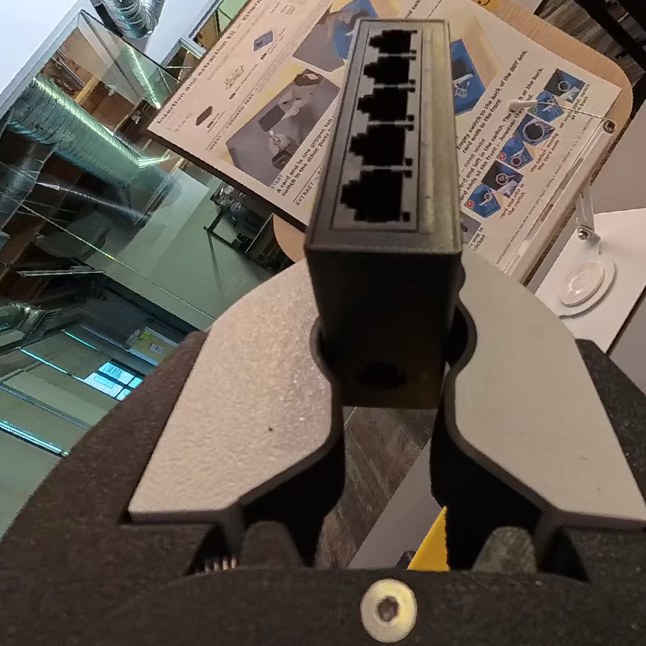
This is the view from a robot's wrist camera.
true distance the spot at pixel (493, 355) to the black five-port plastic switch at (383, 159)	0.043 m
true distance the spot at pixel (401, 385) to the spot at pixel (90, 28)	3.262 m
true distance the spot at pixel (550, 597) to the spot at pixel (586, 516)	0.015 m
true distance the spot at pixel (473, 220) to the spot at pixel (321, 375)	0.374 m
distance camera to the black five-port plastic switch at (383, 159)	0.086 m
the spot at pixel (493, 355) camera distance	0.085 m
